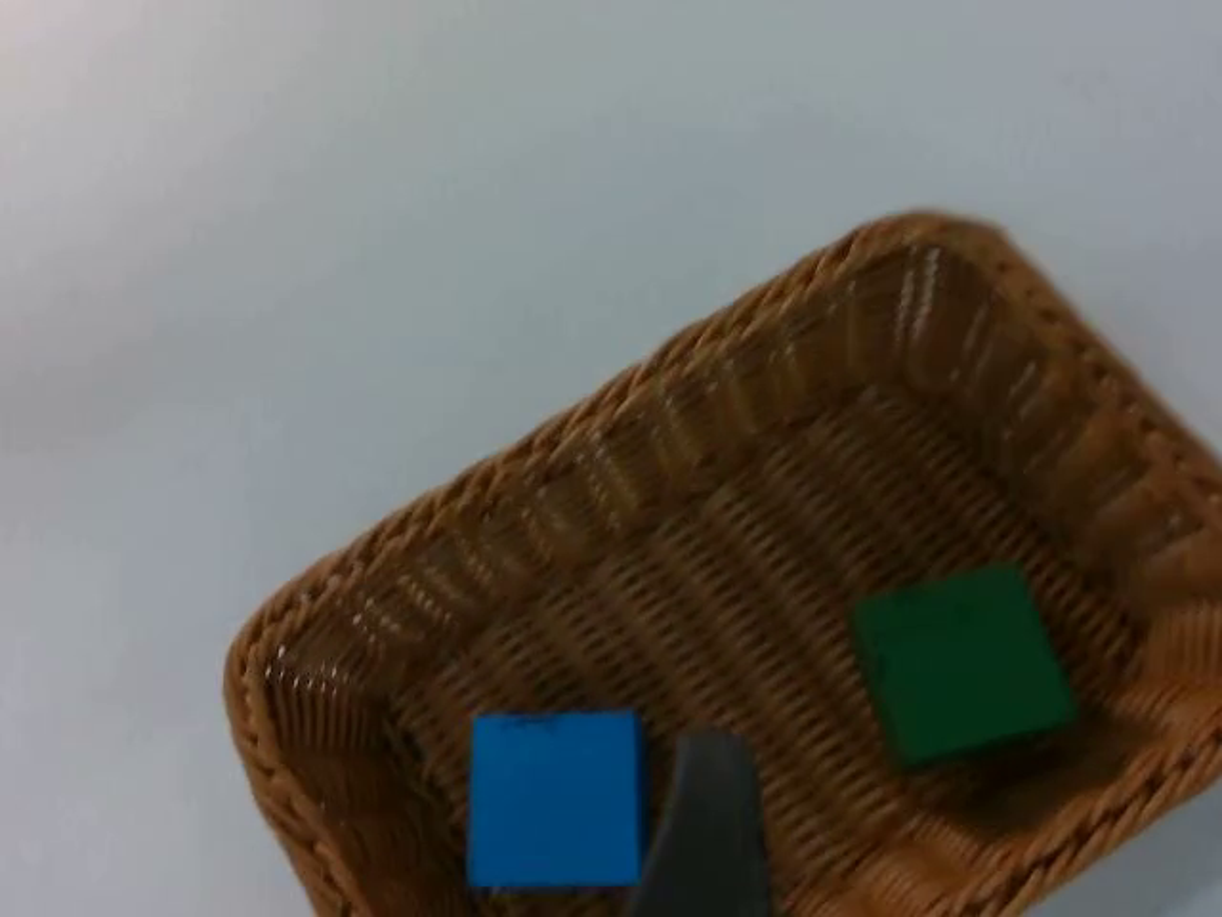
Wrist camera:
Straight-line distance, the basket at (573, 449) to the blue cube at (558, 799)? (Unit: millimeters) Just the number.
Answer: 109
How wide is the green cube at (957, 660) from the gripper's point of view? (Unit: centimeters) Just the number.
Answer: 5.4
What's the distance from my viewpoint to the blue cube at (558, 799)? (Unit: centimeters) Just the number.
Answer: 34.2
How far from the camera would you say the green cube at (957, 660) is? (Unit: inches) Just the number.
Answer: 13.4
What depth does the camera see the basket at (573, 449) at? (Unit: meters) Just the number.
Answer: 0.375
